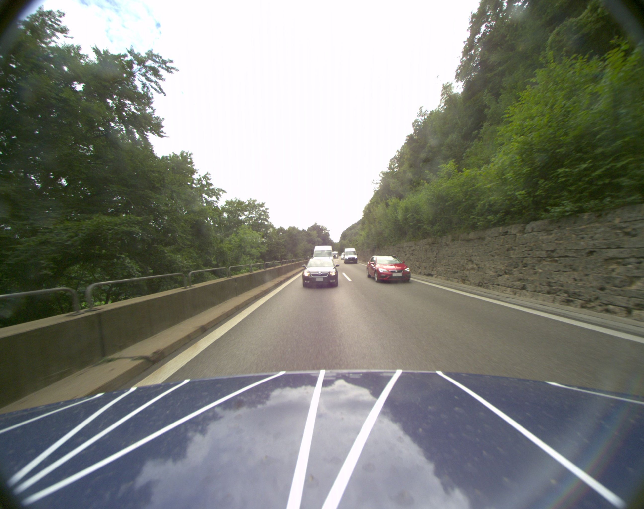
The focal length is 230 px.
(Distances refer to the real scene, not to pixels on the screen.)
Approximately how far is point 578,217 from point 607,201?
0.69 meters

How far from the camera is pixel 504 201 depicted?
8085mm

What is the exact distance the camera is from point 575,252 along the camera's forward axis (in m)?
5.72

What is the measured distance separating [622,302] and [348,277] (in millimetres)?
11984

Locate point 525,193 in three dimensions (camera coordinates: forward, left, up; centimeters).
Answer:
(726, -650, 204)

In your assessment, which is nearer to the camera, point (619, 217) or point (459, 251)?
point (619, 217)

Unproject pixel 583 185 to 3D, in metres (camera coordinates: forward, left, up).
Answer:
(5.72, -6.60, 1.80)

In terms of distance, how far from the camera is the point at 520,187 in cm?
757

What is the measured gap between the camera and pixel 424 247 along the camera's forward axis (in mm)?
14667

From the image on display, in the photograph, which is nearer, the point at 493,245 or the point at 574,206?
the point at 574,206

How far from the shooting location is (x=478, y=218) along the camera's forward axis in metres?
9.57

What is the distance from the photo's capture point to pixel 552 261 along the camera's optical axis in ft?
20.4

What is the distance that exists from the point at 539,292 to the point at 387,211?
1740 cm

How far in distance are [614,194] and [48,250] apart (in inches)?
643

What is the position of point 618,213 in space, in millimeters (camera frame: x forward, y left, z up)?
(5118, -6688, 994)

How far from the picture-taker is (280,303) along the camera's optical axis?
806 centimetres

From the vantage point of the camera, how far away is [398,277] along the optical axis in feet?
44.5

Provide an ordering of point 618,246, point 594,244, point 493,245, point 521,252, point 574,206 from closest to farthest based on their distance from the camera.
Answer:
point 618,246, point 594,244, point 574,206, point 521,252, point 493,245

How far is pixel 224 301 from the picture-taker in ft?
24.2

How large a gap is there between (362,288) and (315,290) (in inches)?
88.0

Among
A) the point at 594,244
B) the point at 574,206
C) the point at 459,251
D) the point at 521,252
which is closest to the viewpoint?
the point at 594,244

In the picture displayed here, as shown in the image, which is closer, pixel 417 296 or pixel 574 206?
pixel 574 206

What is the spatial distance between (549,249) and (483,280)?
2521mm
